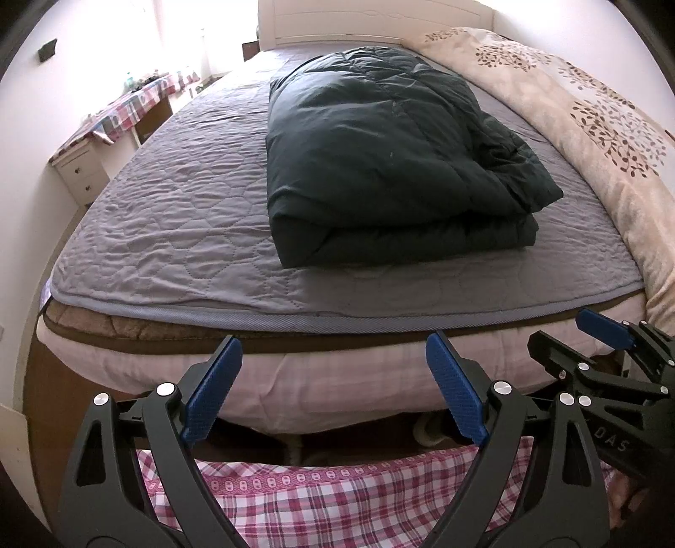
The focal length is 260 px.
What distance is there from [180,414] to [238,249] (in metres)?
0.186

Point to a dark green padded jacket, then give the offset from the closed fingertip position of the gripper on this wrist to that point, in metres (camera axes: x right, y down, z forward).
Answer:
(379,155), offset (0.030, -0.111, 0.025)

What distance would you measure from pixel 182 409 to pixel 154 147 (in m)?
0.580

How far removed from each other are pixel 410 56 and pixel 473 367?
0.318 m

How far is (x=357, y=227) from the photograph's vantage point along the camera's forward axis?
186 millimetres

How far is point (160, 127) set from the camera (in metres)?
0.497

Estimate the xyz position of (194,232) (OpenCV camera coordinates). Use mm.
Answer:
(-150, -41, 245)

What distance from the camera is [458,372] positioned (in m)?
0.079

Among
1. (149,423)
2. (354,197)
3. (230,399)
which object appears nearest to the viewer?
(149,423)

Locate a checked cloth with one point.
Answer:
[126,110]

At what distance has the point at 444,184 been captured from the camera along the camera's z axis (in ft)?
0.521

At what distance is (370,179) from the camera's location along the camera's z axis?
157 mm

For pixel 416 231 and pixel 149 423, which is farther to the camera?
pixel 416 231

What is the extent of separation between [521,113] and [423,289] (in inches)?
30.00

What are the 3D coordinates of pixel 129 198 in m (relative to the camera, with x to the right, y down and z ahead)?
(-0.328, -0.117, 0.303)

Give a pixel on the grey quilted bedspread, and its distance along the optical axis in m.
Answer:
[177, 219], 0.259 m

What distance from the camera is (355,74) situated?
0.191 metres

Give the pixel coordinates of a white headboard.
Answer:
(359, 21)

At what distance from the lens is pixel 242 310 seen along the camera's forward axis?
197 mm

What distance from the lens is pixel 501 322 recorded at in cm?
19.1
